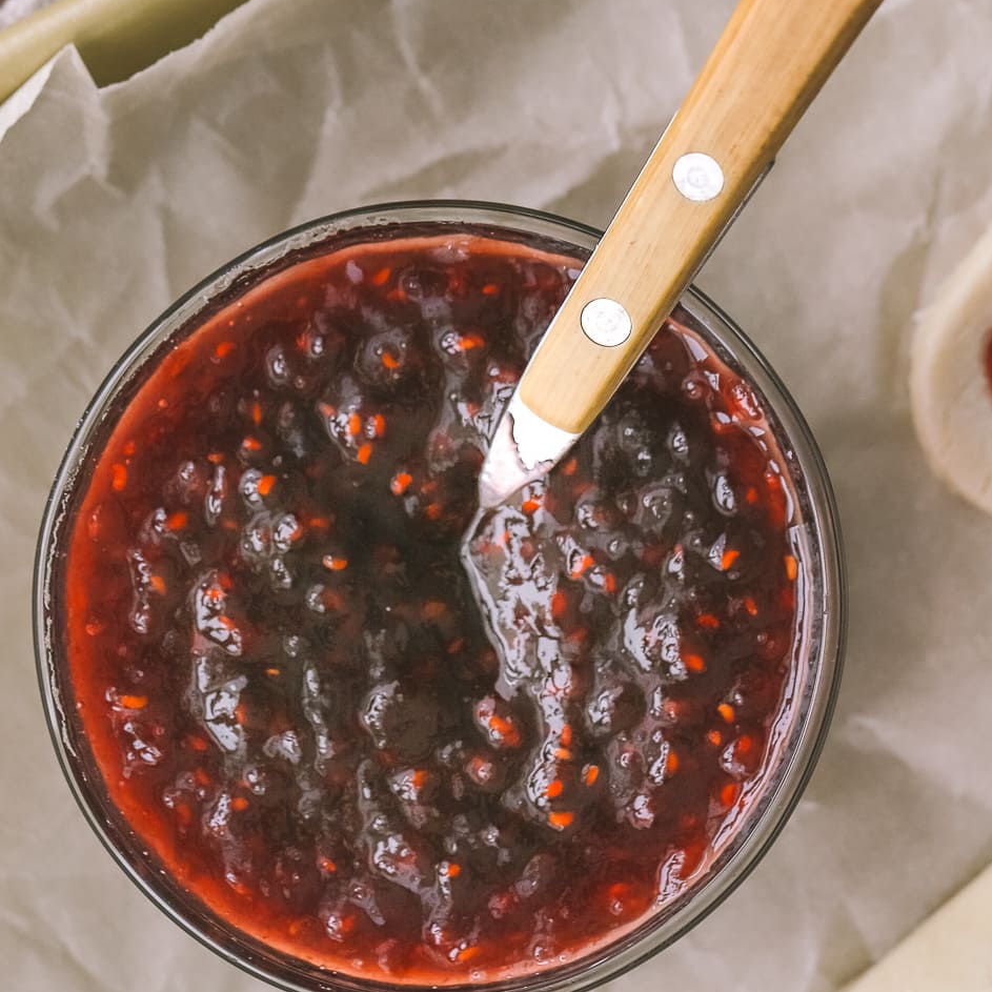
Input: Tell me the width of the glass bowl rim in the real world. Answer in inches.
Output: 3.8 in, roughly.
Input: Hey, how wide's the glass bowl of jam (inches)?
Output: Around 3.7 in across.
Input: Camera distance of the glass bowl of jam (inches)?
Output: Maybe 11.1 in.
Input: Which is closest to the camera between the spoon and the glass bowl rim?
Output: Pretty sure it's the spoon.
